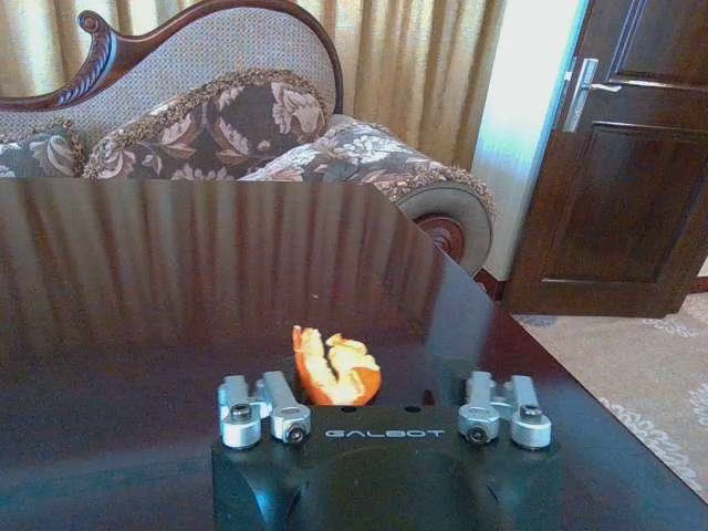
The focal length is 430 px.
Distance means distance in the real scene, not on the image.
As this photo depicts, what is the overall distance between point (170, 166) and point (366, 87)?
127.1 cm

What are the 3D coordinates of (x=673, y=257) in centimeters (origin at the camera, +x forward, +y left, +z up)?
(179.6, -135.7, 4.7)

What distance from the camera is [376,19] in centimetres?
205.8

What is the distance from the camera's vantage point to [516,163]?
5.803 ft

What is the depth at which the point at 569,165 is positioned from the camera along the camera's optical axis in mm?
1586

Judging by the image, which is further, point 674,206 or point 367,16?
point 367,16

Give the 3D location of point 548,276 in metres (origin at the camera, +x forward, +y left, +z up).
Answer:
(1.799, -0.830, -0.032)

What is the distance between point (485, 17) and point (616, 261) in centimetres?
138.3

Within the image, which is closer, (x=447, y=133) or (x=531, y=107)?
(x=531, y=107)

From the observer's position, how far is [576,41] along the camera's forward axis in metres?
1.434

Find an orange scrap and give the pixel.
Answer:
(334, 371)

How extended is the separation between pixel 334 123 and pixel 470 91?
4.174 ft

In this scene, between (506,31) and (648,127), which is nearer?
(648,127)

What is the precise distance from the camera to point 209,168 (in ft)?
4.279

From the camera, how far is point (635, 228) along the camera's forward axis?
5.652ft

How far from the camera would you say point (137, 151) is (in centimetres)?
124.7

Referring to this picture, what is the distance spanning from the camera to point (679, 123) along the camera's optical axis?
5.032 ft

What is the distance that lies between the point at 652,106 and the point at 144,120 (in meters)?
1.684
